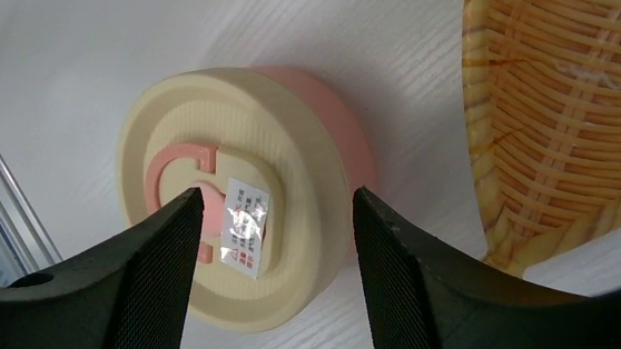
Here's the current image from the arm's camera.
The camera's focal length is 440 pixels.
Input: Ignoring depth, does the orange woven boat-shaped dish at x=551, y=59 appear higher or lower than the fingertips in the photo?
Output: higher
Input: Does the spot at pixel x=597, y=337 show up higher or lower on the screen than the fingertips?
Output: lower
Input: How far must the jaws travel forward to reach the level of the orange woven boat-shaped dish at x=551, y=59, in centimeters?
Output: 3.8 cm
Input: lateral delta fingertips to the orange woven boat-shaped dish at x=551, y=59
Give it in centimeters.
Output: 9.7 cm right
